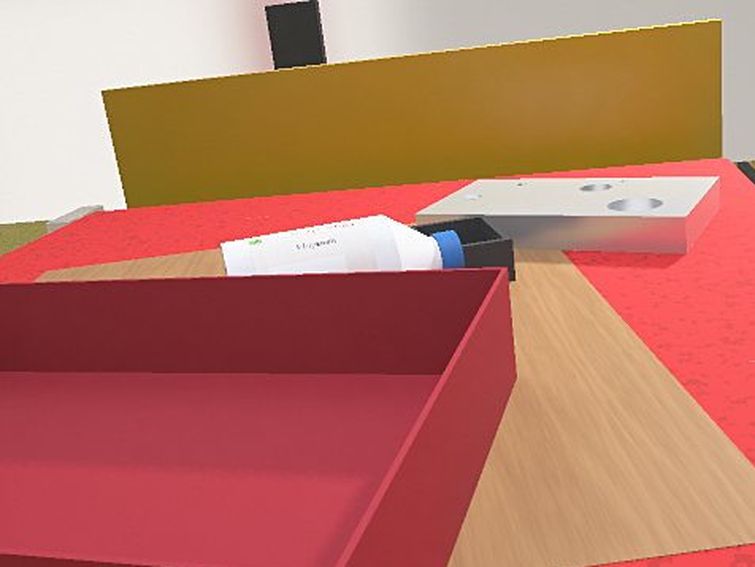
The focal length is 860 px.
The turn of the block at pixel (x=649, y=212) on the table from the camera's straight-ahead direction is 57 deg.
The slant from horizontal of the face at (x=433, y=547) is 90 deg.
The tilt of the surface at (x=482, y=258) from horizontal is 90 deg.
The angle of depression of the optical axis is 17 deg.
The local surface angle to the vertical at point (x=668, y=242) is 0 deg.
